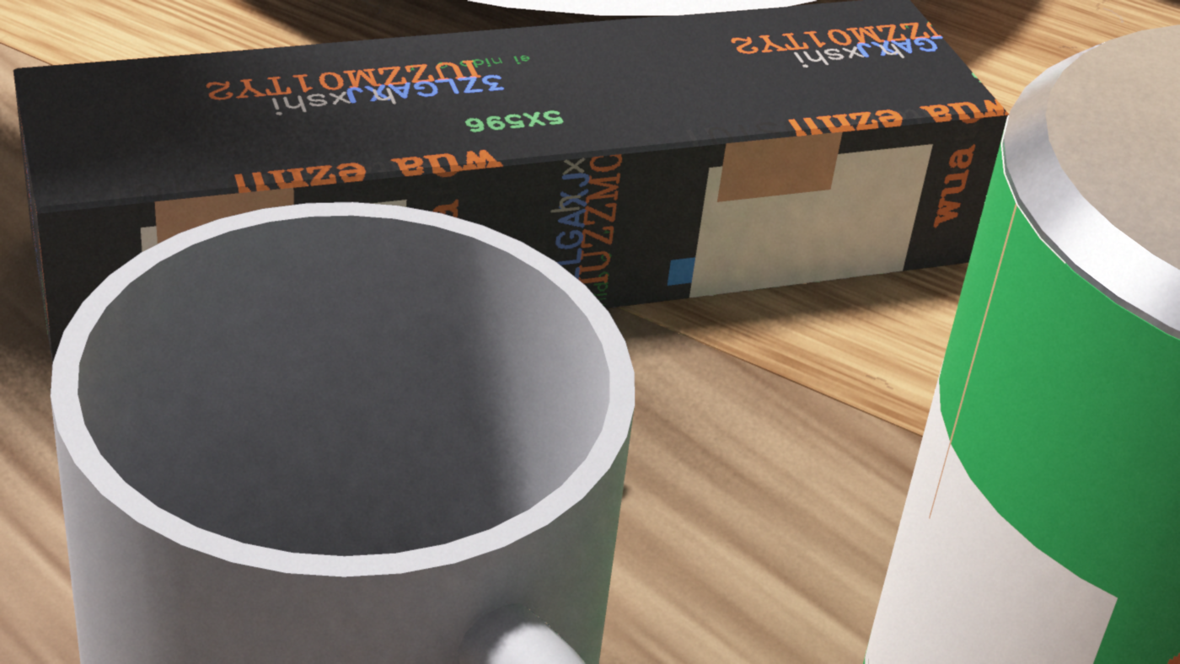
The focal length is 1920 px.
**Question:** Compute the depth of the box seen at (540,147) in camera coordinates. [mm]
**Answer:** 343 millimeters

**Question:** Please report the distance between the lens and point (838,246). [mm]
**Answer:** 376 millimeters

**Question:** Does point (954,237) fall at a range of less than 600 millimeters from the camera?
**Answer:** yes

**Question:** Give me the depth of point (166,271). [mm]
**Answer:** 245 millimeters

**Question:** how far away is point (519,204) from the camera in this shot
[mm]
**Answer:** 345 millimeters

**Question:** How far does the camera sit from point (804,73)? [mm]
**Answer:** 372 millimeters

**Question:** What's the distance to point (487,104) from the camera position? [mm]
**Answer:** 353 millimeters

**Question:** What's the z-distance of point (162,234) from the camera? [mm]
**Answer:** 326 millimeters

